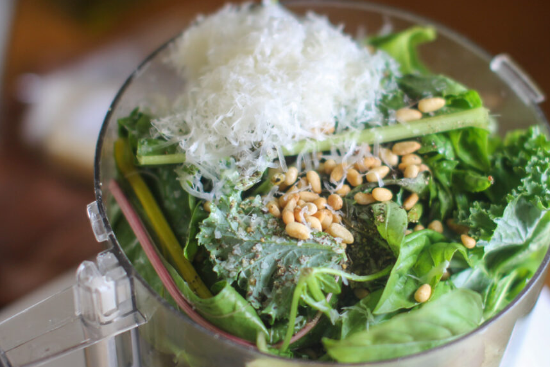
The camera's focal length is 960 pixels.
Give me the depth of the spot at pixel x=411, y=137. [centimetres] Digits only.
35.6
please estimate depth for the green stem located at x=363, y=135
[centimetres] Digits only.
34.9
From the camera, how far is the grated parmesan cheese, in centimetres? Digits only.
33.8
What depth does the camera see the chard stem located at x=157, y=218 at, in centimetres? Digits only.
34.6
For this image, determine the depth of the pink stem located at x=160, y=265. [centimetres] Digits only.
32.9
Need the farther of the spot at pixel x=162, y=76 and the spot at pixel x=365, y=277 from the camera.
spot at pixel x=162, y=76
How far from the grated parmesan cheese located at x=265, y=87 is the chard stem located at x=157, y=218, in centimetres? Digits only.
6.1
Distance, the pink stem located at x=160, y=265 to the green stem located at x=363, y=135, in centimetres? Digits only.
8.6
